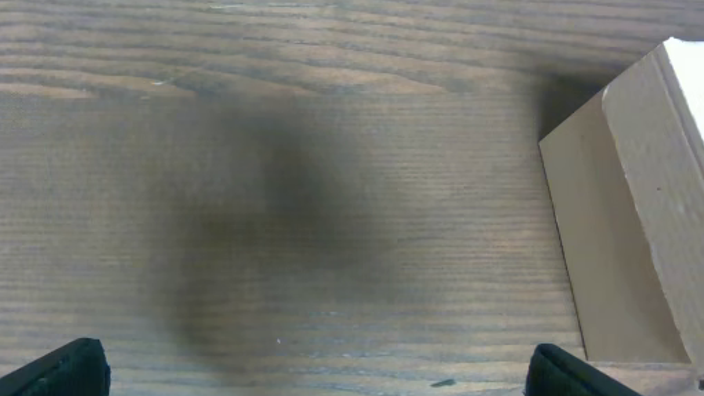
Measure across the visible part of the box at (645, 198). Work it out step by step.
True size ≈ 13.9 cm
Edges: (645, 57), (645, 362)
Apparent size = 362 - 57 = 305 px
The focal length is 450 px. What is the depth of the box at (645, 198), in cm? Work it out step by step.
Distance from the camera = focal length × true size / apparent size = 450 × 13.9 / 305 = 20.5 cm
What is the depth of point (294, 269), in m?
0.251
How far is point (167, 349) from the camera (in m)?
0.233
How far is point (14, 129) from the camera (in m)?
0.266
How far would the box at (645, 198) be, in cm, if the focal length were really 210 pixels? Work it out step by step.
Distance from the camera = focal length × true size / apparent size = 210 × 13.9 / 305 = 9.6 cm
